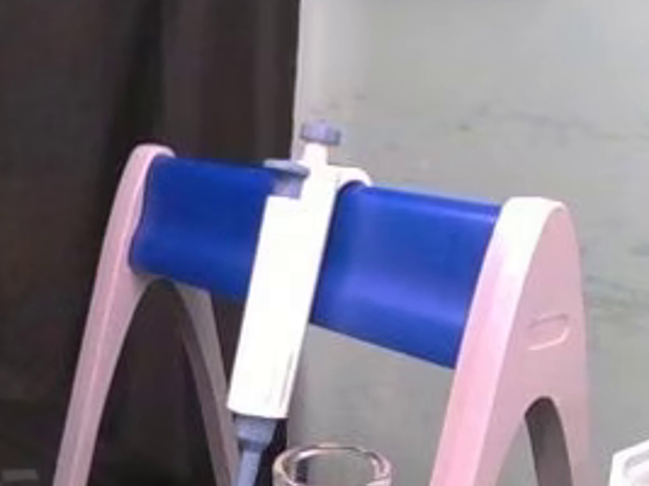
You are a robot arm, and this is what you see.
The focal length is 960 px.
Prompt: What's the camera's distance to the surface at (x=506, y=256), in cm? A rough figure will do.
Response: About 38 cm.

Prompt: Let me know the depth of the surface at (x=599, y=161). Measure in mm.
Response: About 803 mm.

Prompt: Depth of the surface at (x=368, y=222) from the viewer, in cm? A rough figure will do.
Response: About 45 cm.

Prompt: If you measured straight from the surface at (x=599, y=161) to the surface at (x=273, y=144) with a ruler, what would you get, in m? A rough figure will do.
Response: About 0.32 m.

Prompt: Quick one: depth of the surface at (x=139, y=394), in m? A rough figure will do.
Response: About 1.01 m.

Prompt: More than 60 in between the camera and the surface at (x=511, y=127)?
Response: Nope.

